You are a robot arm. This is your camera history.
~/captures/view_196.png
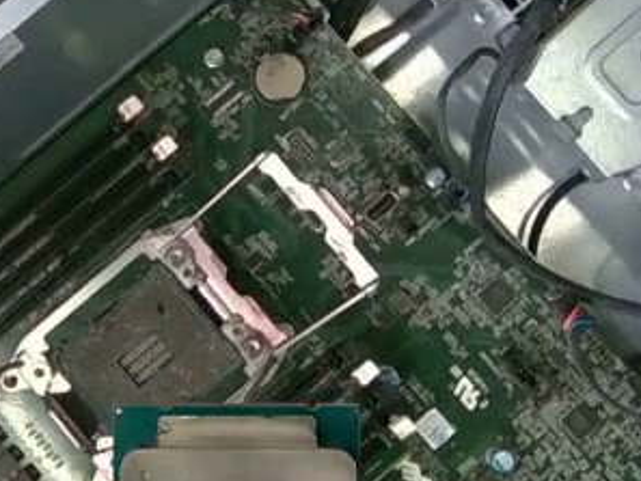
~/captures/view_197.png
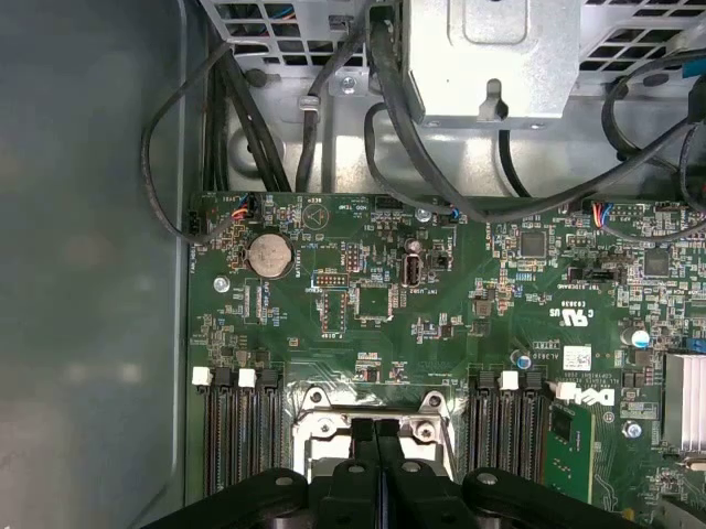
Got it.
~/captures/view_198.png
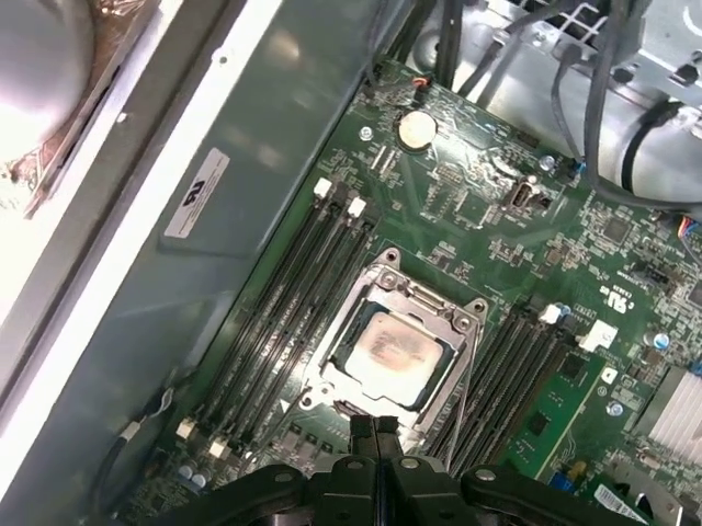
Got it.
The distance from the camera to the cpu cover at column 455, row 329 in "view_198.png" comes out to 23 cm.
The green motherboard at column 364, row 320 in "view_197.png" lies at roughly 21 cm from the camera.
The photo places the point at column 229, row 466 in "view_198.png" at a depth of 24 cm.
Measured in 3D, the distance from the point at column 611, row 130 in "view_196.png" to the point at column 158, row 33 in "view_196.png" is 17 cm.
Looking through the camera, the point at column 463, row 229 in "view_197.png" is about 21 cm away.
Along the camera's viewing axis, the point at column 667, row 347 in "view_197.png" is 20 cm out.
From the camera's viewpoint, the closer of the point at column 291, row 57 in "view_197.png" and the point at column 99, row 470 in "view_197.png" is the point at column 99, row 470 in "view_197.png".
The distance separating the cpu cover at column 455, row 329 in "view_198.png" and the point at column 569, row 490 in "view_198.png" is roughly 10 cm.
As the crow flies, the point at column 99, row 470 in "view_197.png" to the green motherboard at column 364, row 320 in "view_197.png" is 12 cm.
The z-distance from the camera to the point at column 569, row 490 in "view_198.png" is 23 cm.
